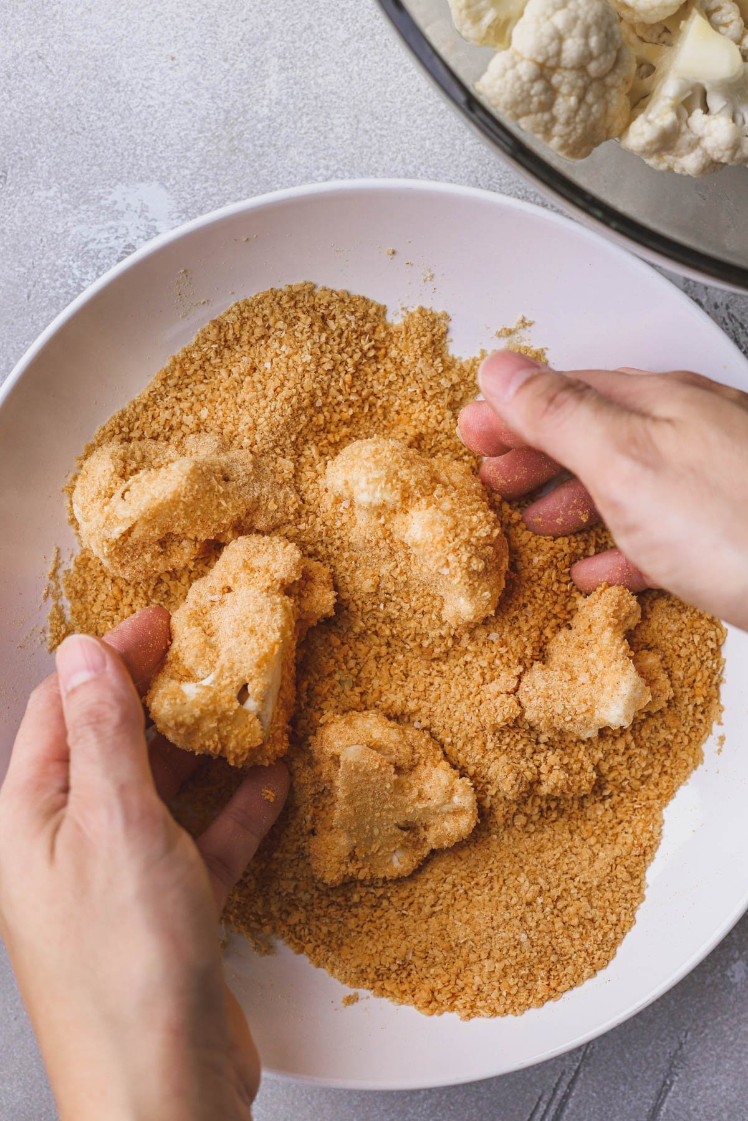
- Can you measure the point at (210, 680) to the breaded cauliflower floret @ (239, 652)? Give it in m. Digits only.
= 0.012
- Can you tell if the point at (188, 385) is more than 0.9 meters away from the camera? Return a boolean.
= false
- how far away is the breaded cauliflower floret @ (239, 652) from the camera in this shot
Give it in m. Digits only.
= 0.360
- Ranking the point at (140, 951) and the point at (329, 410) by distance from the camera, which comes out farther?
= point at (329, 410)
